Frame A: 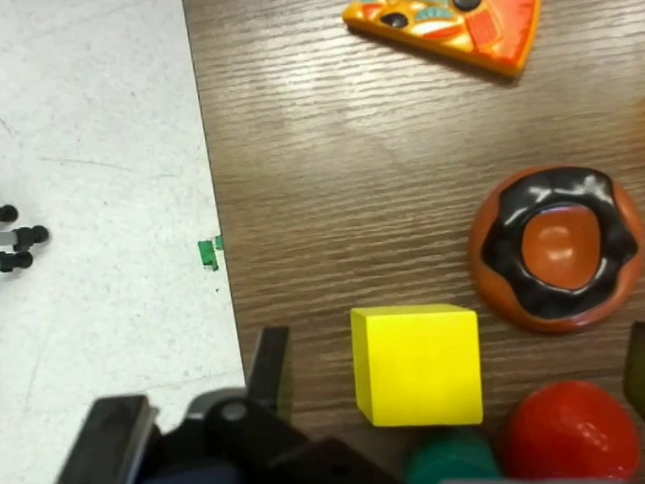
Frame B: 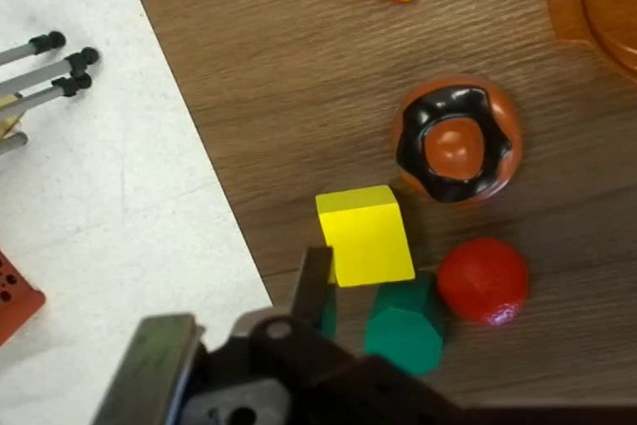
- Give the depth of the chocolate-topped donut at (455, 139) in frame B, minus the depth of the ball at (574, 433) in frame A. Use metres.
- 0.056 m
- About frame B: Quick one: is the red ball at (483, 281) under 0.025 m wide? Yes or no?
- no
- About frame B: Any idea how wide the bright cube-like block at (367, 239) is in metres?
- 0.038 m
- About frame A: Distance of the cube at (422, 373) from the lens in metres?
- 0.218 m
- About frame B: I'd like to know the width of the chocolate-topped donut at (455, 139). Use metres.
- 0.054 m
